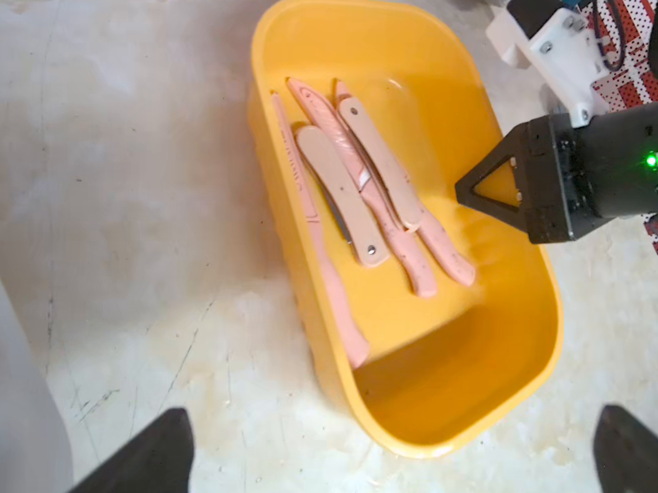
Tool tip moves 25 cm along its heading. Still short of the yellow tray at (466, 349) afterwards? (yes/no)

no

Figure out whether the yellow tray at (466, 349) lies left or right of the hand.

right

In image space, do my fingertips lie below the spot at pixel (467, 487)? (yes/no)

no

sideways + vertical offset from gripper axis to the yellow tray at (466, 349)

right by 5.6 cm and down by 14.3 cm

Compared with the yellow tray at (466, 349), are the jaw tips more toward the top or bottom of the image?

bottom

